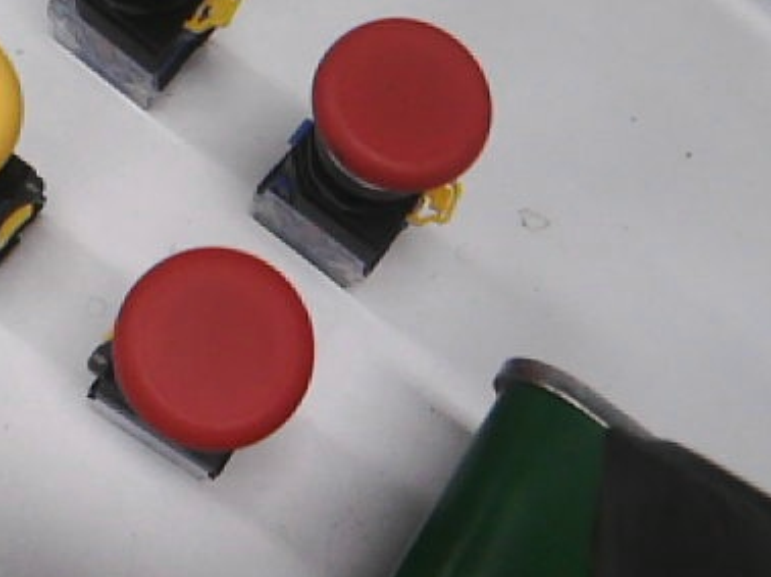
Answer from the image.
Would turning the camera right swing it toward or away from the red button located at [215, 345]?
away from

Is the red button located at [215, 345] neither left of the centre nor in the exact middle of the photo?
no

